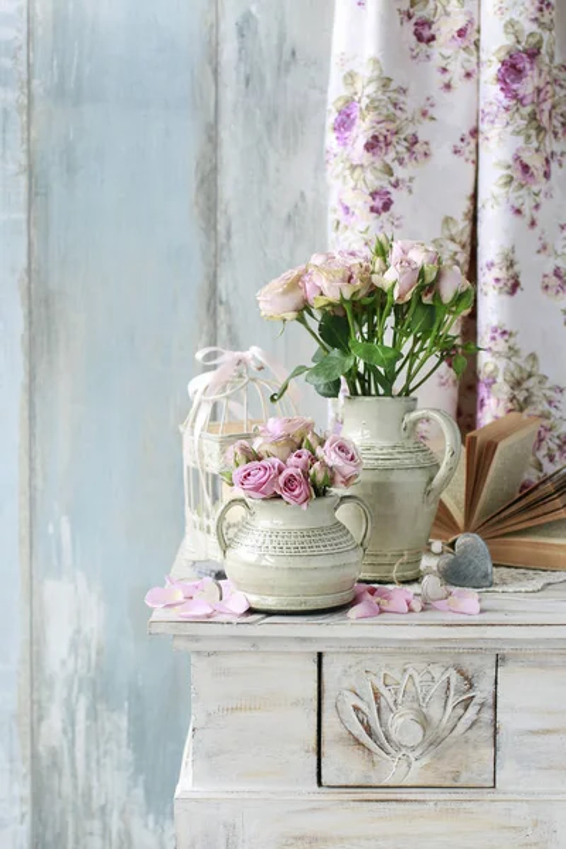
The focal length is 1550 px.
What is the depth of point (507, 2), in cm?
181.9
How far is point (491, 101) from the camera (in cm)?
183.8
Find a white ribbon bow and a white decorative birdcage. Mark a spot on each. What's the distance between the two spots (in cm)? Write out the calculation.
White ribbon bow: pixel (218, 387), depth ≈ 171.1 cm
White decorative birdcage: pixel (218, 432), depth ≈ 174.2 cm
Gap in the image plane ≈ 5.0 cm
Depth gap = 174.2 - 171.1 = 3.1 cm
Straight-line distance = sqrt(gap in the image plane^2 + depth gap^2) = sqrt(5.0^2 + 3.1^2) = 5.9 cm
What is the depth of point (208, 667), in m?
1.447
